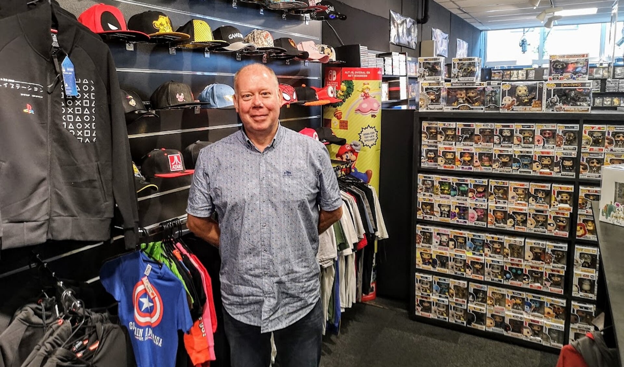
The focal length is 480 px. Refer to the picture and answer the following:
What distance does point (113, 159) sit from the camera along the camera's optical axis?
1.92 metres

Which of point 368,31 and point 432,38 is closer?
point 368,31

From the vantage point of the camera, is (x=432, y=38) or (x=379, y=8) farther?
(x=432, y=38)

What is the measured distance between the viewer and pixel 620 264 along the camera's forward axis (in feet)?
5.49

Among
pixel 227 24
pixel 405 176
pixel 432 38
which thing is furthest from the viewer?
pixel 432 38

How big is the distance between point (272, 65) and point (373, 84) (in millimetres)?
862

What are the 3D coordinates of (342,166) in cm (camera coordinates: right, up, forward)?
(25, 14, 385)

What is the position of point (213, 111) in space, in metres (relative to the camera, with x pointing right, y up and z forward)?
(-0.65, 0.48, 3.18)

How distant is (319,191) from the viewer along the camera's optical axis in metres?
2.11

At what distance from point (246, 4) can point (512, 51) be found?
36.4 ft

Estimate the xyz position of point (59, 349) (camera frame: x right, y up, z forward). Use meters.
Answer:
(-0.96, -0.63, 1.83)

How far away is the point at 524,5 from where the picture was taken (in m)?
8.71

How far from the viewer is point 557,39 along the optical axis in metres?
12.2

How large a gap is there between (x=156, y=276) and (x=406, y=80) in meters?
5.37

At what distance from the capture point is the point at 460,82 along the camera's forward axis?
3408 millimetres

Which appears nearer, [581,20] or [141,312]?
[141,312]

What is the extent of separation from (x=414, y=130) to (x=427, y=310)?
1.39 meters

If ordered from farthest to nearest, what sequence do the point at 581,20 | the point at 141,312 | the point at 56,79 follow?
the point at 581,20
the point at 141,312
the point at 56,79

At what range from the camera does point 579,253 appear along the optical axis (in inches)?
125

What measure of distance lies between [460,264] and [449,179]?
639mm

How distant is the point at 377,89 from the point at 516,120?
1.17m

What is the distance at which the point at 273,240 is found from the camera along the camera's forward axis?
1.95 metres

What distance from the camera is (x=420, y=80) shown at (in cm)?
355
